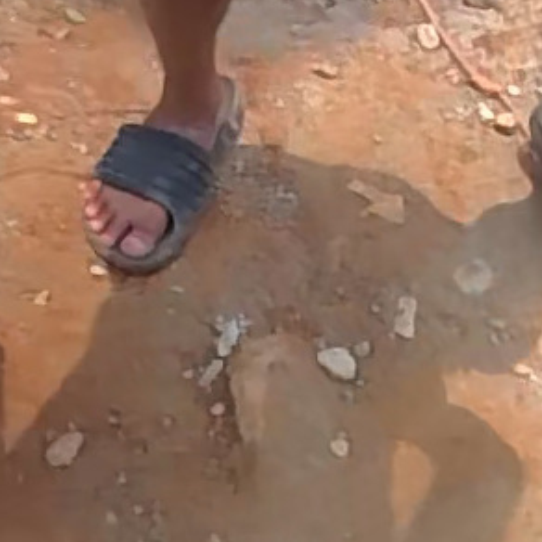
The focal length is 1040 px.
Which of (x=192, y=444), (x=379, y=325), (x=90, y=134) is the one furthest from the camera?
(x=90, y=134)

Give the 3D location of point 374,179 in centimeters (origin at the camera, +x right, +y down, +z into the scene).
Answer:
(11.1, -10.0, 114.0)

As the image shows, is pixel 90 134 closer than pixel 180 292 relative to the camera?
No

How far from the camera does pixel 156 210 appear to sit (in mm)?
1025

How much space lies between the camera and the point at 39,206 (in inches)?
41.53

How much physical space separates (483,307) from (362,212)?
0.159 meters

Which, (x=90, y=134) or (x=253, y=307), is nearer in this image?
(x=253, y=307)

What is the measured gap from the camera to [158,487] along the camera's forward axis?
2.926ft

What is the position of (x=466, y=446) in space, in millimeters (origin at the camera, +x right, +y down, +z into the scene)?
(171, 153, 939)

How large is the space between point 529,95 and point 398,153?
0.196 meters

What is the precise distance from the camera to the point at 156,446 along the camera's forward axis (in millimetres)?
912

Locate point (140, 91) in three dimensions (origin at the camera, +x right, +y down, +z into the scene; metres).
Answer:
(-0.155, -0.212, 1.218)

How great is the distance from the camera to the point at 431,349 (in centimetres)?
100.9

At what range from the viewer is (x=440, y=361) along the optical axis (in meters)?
1.000

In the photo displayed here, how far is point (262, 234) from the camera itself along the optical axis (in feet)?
3.494

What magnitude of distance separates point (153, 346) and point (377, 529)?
256 mm

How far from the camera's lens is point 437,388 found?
38.56 inches

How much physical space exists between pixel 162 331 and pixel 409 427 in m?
0.240

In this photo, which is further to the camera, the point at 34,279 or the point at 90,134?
the point at 90,134

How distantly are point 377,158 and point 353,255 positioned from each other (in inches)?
5.89

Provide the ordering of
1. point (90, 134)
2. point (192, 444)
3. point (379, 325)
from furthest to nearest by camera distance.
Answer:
point (90, 134)
point (379, 325)
point (192, 444)

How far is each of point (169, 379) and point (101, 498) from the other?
0.123 meters

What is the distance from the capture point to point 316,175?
3.720 feet
